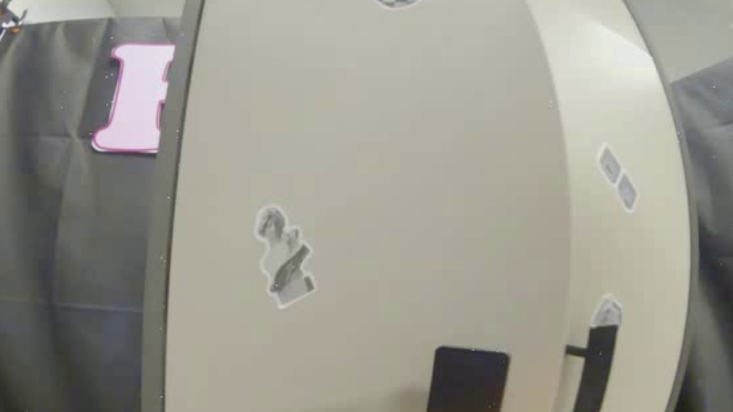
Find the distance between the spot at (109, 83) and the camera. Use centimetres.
86.2 cm
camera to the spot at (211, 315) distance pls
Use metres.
0.271 m
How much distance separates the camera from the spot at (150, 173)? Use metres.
0.830 m
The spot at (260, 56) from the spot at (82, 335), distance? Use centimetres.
73.7 cm
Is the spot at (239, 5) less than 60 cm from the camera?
Yes
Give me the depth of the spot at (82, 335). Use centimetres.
66.7 cm
